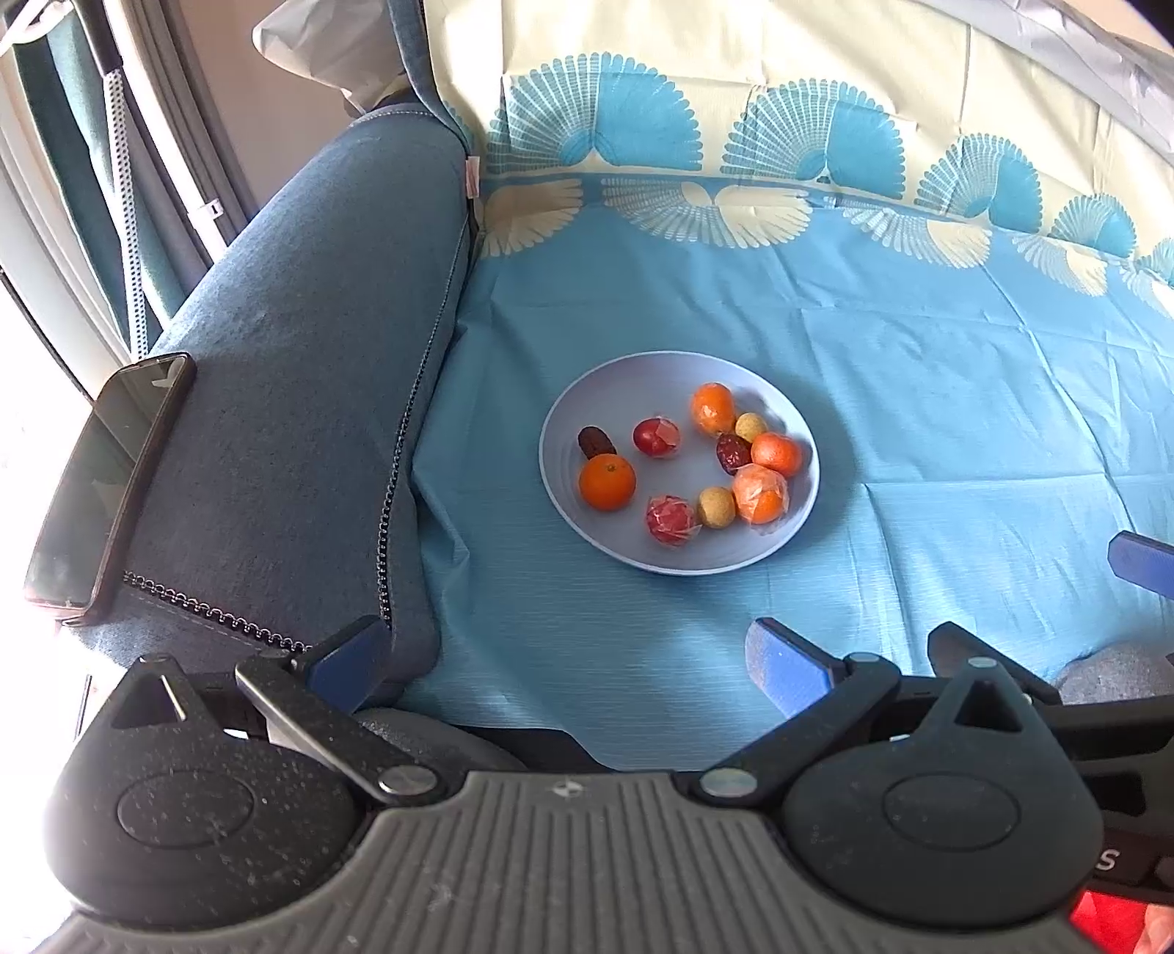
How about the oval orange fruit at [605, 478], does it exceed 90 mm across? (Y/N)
N

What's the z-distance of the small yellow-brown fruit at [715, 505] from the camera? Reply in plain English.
About 349 mm.

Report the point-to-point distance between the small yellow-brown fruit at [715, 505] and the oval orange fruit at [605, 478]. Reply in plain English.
They're about 75 mm apart.

